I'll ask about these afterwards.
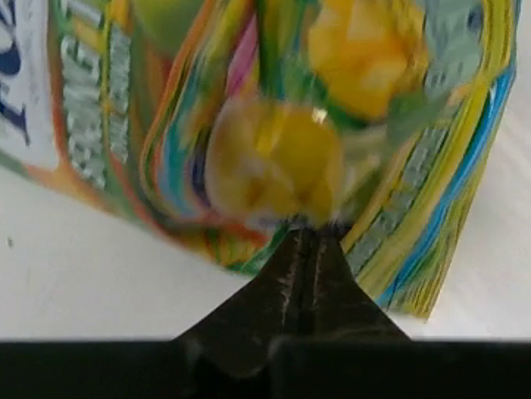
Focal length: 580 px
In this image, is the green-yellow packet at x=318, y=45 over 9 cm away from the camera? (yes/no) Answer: Yes.
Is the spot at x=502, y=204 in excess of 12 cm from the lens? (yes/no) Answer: Yes.
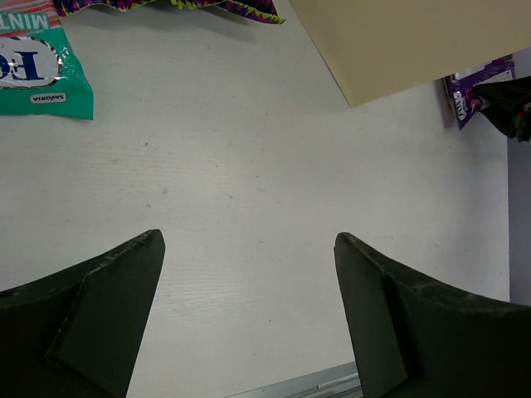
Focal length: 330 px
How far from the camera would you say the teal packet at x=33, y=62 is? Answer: Somewhere near 22.8 cm.
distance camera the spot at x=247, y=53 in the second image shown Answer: The camera is 34.3 cm from the spot at x=247, y=53 in the second image shown.
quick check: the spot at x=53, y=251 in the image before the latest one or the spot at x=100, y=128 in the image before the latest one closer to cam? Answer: Pretty sure it's the spot at x=100, y=128 in the image before the latest one.
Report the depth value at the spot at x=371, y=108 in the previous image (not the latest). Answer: The spot at x=371, y=108 in the previous image (not the latest) sits about 12.2 cm away.
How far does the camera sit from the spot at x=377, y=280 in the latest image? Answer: Maybe 9.4 cm.
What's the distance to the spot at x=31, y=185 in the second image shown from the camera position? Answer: Depth: 24.7 cm.
